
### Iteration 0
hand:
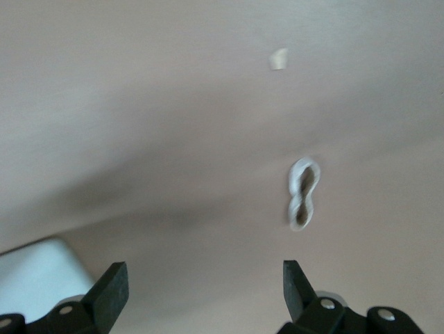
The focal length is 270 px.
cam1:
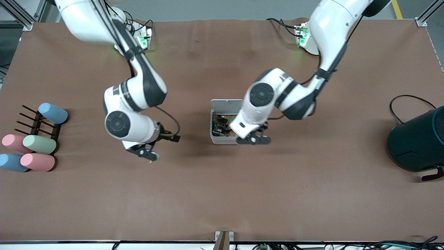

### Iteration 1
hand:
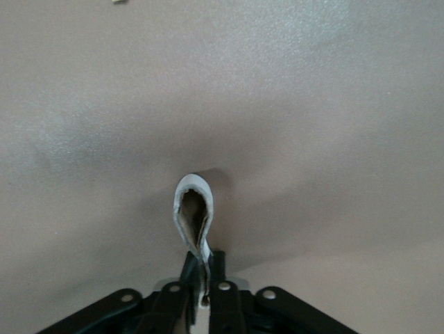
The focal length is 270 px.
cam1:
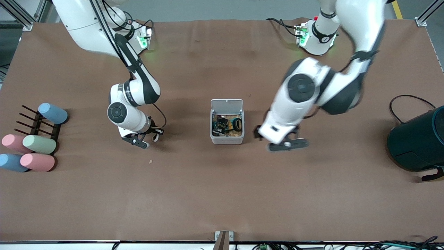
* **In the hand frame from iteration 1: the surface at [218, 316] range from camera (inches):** 3.6
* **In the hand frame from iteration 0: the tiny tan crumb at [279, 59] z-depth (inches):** 9.2

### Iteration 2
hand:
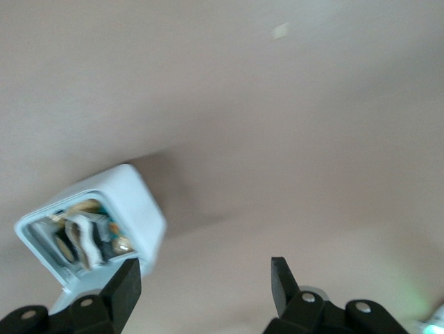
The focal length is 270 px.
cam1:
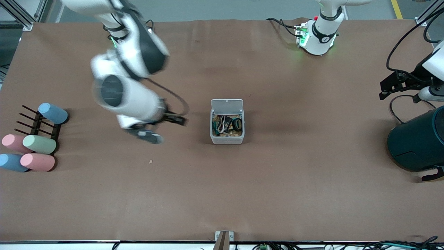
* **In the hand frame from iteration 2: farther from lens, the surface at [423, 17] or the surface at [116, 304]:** surface at [423, 17]
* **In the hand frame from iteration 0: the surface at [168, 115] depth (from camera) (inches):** 9.9
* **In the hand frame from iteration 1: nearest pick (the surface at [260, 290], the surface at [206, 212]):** surface at [260, 290]
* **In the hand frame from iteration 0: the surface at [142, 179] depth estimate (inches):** 10.8
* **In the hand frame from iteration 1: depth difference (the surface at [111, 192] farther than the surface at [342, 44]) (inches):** 0.9
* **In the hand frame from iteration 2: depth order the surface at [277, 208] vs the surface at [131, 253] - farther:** surface at [277, 208]
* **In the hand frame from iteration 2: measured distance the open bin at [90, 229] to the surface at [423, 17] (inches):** 21.5
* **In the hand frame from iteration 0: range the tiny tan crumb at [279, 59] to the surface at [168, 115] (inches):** 4.4
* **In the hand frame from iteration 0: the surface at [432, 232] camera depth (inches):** 11.7
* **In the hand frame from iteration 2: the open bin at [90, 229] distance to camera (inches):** 14.9
